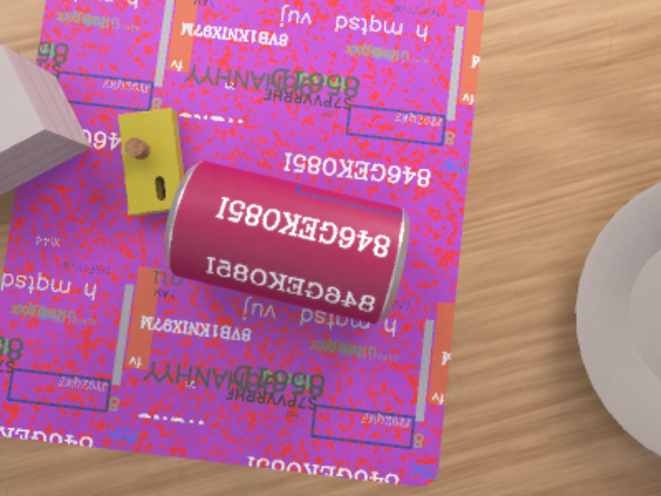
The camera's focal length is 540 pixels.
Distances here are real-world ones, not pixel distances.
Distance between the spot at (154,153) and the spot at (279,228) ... 11 cm
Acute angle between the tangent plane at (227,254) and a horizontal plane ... 24°
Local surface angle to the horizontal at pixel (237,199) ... 28°
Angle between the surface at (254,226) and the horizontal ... 7°
